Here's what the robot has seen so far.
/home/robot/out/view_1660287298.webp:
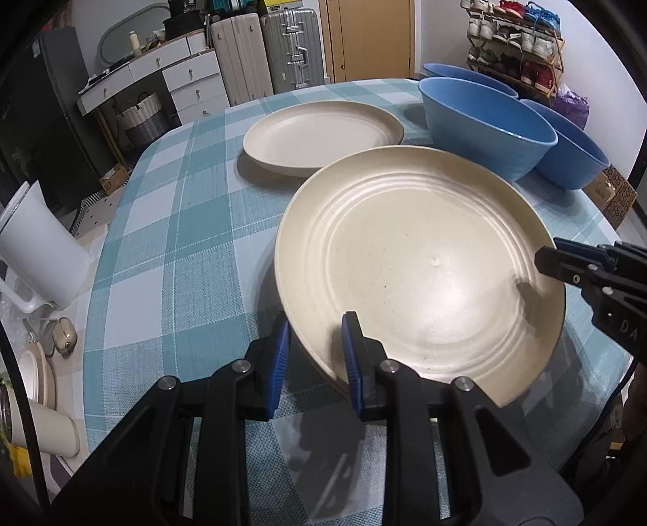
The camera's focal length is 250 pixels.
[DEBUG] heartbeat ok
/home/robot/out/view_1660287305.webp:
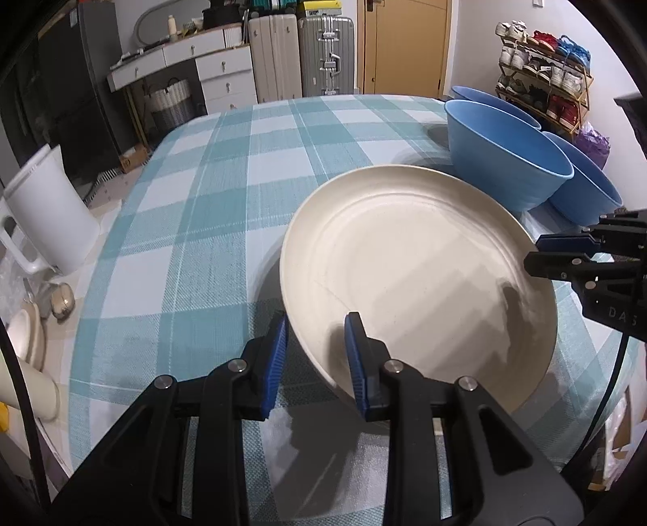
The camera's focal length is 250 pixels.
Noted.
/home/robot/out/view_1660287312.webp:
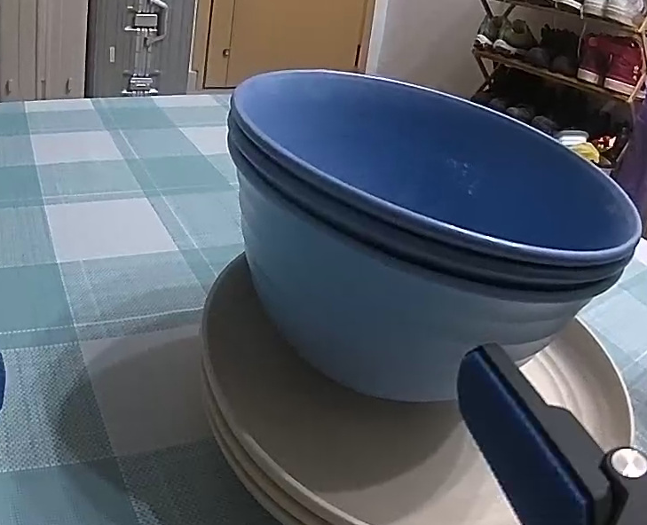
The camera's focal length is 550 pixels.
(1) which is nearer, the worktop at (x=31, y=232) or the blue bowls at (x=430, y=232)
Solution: The blue bowls
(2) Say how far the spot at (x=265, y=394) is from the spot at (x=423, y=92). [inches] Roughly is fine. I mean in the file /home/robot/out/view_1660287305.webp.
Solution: 135 inches
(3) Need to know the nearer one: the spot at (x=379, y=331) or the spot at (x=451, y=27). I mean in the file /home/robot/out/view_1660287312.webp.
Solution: The spot at (x=379, y=331)
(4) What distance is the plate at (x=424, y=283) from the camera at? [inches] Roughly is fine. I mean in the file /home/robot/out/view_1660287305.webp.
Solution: 7 inches
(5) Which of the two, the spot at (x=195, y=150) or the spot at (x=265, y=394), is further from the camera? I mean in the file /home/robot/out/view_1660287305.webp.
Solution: The spot at (x=195, y=150)
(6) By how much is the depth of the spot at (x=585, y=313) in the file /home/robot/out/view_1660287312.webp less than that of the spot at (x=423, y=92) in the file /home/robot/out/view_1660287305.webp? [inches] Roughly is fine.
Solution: 79 inches
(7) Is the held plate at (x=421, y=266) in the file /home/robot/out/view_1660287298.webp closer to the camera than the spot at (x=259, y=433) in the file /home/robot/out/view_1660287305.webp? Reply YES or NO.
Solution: NO
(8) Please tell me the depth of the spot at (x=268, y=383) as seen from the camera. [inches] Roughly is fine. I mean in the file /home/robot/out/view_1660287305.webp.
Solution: 3 inches
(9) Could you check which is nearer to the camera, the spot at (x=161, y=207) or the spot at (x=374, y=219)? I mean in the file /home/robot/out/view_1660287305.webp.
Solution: The spot at (x=374, y=219)
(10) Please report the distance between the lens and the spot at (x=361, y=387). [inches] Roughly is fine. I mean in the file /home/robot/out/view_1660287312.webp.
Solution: 9 inches
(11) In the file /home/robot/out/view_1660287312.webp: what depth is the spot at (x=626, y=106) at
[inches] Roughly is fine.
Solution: 76 inches
